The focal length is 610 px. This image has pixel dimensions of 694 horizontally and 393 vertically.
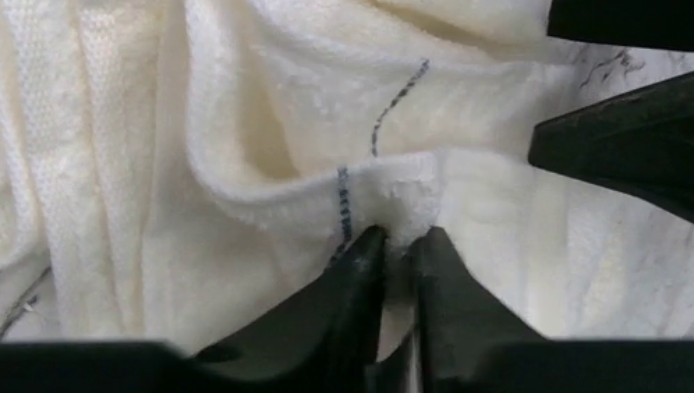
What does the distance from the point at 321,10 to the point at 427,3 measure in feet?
0.11

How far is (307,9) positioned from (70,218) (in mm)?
68

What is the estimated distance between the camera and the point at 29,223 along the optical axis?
139 millimetres

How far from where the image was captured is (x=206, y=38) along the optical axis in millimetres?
126

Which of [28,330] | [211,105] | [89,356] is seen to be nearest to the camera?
[89,356]

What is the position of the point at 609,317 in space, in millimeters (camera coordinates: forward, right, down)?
(226, 102, 47)

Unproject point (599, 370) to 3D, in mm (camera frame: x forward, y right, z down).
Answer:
(32, 14, 9)

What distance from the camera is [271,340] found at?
0.08 meters

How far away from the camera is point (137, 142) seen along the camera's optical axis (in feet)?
0.46

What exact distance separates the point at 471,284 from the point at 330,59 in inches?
2.31

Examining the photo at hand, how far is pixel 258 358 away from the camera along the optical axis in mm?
73

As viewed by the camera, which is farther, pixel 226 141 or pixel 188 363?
pixel 226 141

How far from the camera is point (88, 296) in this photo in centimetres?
14.3

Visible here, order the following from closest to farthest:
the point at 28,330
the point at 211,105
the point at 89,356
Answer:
1. the point at 89,356
2. the point at 211,105
3. the point at 28,330

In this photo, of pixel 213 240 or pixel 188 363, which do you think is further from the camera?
pixel 213 240

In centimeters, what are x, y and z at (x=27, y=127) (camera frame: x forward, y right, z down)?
(13.4, -6.6, -1.5)

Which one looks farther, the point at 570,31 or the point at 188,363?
the point at 570,31

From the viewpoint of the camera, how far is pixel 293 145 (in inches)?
5.38

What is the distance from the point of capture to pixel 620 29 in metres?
0.16

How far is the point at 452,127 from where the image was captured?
15.4 cm

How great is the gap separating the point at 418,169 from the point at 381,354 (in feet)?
0.13

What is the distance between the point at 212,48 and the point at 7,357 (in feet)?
0.32

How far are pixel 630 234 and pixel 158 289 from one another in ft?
0.58
